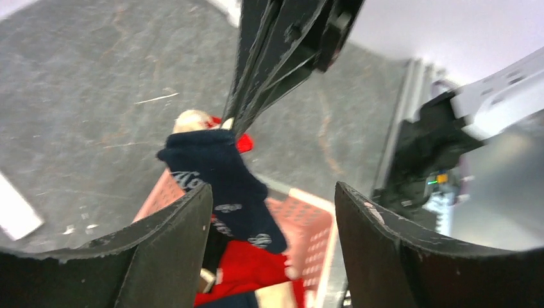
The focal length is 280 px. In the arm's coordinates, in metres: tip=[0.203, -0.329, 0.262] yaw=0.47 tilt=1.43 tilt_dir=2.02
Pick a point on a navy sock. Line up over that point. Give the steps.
Navy sock: at (201, 156)
Spot straight below the gripper: (247, 264)
Error right in the picture: about -0.044 m
Error up in the picture: about 0.032 m
Picture right, in the arm's axes = (cos(yaw), sin(yaw)) = (cos(0.47), sin(0.47)) = (0.892, 0.453)
Picture up, in the arm's axes = (-sin(yaw), cos(yaw)) = (-0.453, 0.892)
Move = error right * picture right + error up * picture up = -0.044 * (0.892, 0.453) + 0.032 * (-0.453, 0.892) = (-0.054, 0.009) m
Target = tip + move = (0.203, -0.329) + (-0.054, 0.009) = (0.149, -0.320) m
Distance to move = sqrt((-0.054)^2 + 0.009^2) = 0.055 m
Lined up before moving (within 0.02 m)? 0.055 >= 0.02, so no
